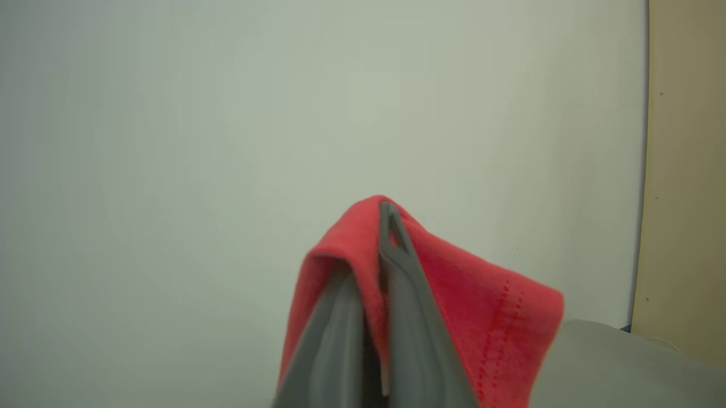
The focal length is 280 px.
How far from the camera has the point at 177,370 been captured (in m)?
0.641

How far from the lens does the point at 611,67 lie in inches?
32.37

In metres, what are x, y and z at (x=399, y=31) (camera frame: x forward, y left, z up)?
(0.608, -0.076, 0.429)

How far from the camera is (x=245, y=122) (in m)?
0.585

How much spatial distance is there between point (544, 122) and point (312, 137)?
2.242 feet

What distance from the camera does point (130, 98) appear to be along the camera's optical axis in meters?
0.546

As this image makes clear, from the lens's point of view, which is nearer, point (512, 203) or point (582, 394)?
point (582, 394)

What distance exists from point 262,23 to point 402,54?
0.294m

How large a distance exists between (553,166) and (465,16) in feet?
1.642

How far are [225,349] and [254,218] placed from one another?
1.069 ft

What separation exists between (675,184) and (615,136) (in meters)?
0.221

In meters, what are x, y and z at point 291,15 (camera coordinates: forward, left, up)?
(0.537, 0.141, 0.412)

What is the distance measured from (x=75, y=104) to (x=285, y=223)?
0.466m

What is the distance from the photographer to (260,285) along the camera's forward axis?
67.4 centimetres

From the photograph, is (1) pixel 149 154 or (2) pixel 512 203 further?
(2) pixel 512 203

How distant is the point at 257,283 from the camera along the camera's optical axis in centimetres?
67.0

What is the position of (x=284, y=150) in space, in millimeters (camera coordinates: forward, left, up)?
(646, 183, 177)

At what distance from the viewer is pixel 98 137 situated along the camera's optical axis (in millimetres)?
540

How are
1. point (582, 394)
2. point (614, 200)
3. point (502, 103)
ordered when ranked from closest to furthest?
point (582, 394)
point (502, 103)
point (614, 200)

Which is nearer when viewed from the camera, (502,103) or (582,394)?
(582,394)

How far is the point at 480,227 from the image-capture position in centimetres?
81.8

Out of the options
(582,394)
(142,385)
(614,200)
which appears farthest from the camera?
(614,200)

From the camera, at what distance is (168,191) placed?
59.1 centimetres
